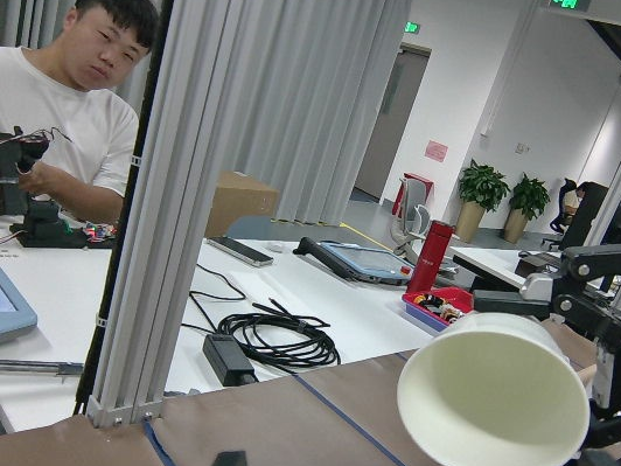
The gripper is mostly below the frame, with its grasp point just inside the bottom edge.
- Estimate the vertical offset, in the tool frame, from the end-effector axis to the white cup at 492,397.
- Down by 39 mm
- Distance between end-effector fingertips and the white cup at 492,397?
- Roughly 172 mm
